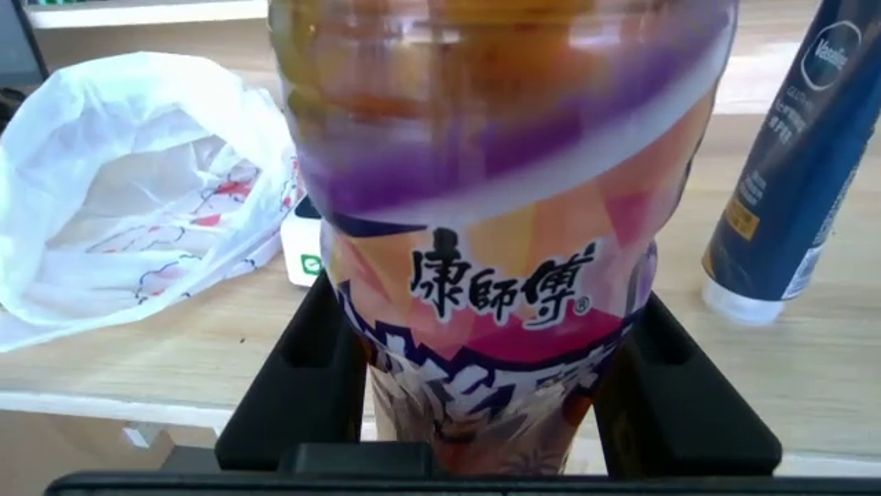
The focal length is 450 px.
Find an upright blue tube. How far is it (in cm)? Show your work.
Location: (799, 166)
Edges: (756, 138), (852, 180)
Size in pixels = sqrt((852 - 756)**2 + (180 - 138)**2) = 105 px
True size ~ 5.5 cm
Depth = focal length * true size / size in pixels = 450 * 5.5 / 105 = 23.6 cm
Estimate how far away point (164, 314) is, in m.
0.341
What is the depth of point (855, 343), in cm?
28.6
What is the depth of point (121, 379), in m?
0.293
